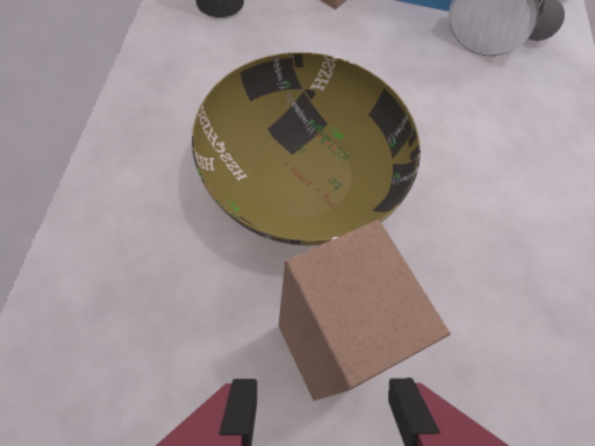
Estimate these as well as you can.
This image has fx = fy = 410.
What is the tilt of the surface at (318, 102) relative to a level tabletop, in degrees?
41

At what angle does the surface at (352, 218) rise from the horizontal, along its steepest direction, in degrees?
39

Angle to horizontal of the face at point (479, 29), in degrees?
90

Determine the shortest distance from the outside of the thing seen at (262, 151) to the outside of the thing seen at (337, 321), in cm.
3

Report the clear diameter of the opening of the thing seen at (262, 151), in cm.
18

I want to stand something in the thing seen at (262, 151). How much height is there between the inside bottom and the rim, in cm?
5

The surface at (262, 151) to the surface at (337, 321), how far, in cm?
24

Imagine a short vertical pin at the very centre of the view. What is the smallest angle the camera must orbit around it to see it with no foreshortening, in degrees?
65

